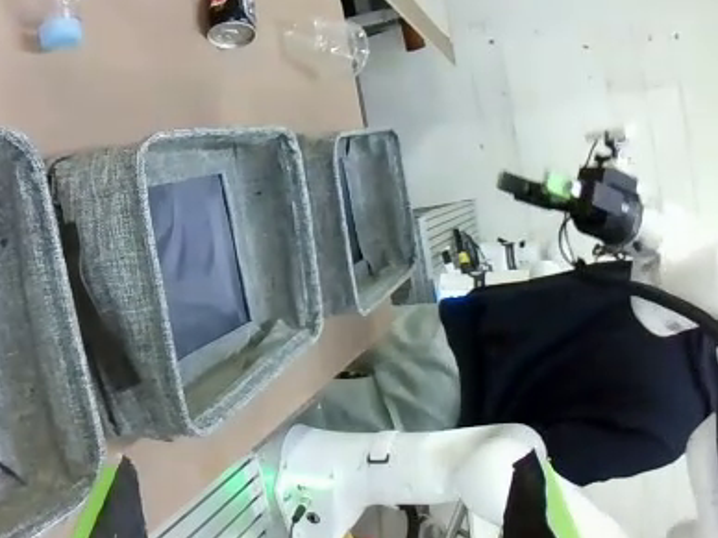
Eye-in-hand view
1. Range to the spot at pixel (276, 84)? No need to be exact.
84cm.
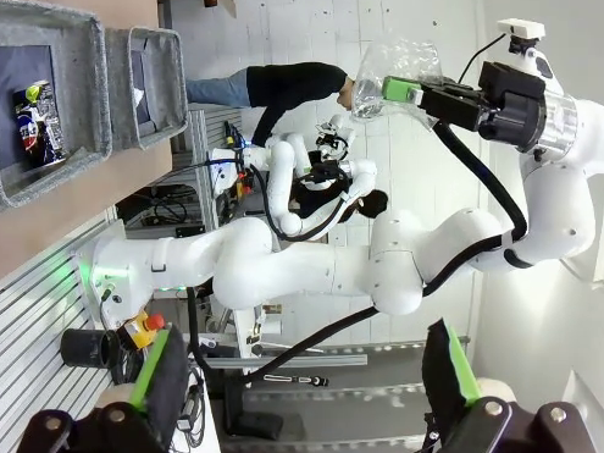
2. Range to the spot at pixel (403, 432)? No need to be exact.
321cm.
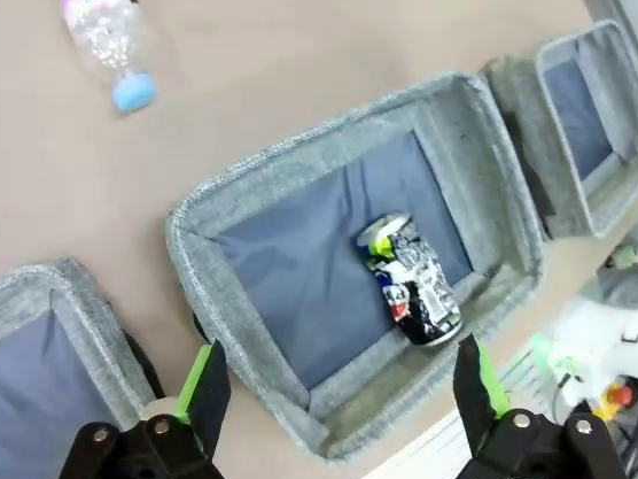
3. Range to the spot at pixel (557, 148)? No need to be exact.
38cm.
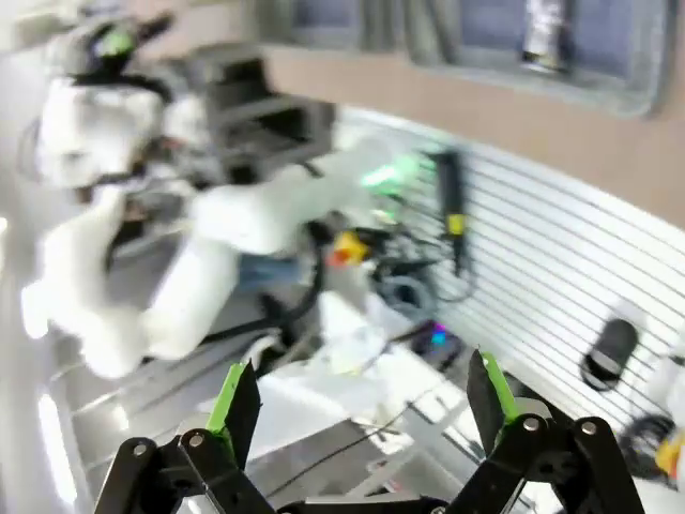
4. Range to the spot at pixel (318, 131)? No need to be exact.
203cm.
